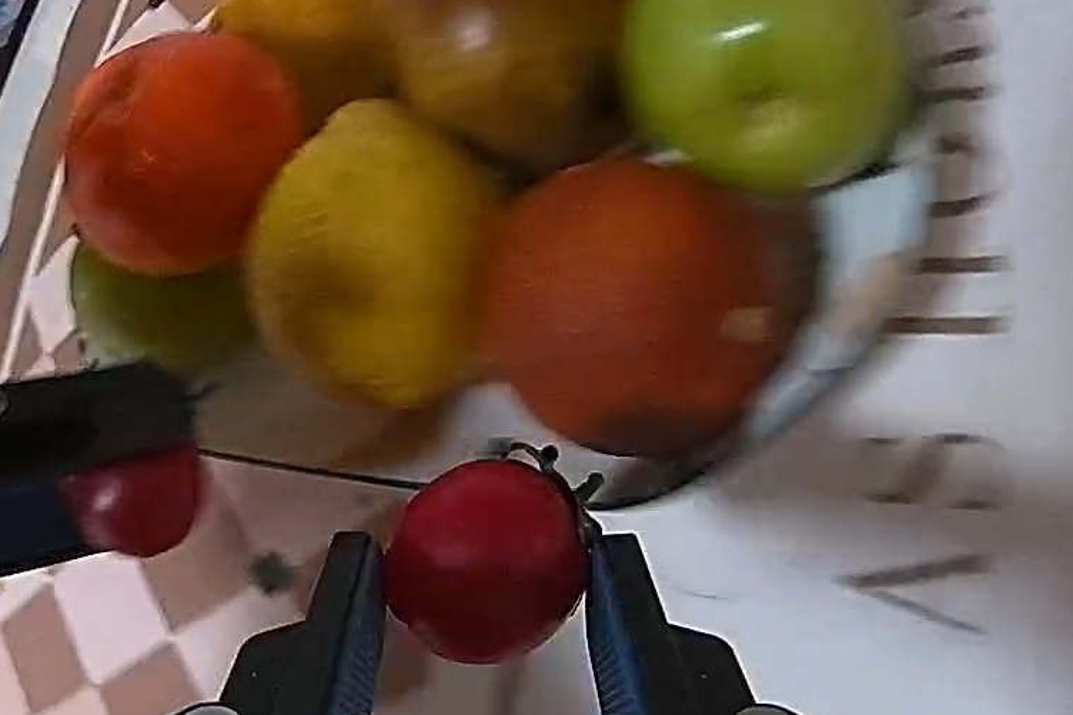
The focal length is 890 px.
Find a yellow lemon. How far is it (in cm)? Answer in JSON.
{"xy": [364, 257], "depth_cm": 16.9}
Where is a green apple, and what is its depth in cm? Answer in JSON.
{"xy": [761, 44], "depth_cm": 13.5}
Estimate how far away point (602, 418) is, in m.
0.151
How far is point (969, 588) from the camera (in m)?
0.148
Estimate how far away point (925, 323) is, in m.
0.168
